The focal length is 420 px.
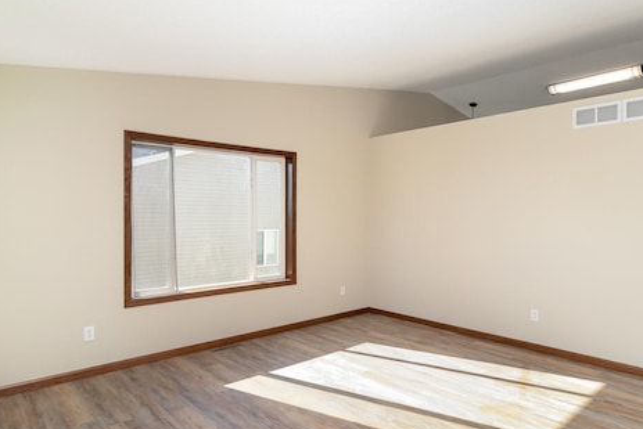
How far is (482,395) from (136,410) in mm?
2494

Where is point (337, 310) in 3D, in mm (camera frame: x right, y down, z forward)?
(218, 1243, 5416)

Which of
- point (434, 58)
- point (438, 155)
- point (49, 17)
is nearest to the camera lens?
point (49, 17)

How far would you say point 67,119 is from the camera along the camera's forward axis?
11.6 feet

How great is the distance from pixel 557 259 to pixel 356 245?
8.17 feet

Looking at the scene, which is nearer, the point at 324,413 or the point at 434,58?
the point at 324,413

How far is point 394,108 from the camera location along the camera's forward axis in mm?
5929

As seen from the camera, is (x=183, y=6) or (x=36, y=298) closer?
(x=183, y=6)

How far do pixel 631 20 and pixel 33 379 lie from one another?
5.52 metres

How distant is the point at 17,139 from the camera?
132 inches

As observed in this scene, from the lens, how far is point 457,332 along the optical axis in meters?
4.70

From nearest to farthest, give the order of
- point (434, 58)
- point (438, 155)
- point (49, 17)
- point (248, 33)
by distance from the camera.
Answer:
point (49, 17)
point (248, 33)
point (434, 58)
point (438, 155)

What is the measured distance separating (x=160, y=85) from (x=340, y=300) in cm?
322

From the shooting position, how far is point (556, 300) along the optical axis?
3907mm

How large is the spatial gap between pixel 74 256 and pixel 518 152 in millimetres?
4168

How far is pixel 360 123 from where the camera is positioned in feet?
18.4

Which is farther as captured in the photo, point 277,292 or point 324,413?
point 277,292

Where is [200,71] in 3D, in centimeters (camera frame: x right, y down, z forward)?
(-109, -130, 397)

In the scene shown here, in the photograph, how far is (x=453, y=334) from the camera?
4688 mm

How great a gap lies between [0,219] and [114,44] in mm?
1540

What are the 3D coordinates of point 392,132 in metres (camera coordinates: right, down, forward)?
(1.02, -1.16, 5.93)

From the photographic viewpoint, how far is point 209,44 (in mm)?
3263

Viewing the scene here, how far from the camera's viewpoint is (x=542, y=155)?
13.1 feet
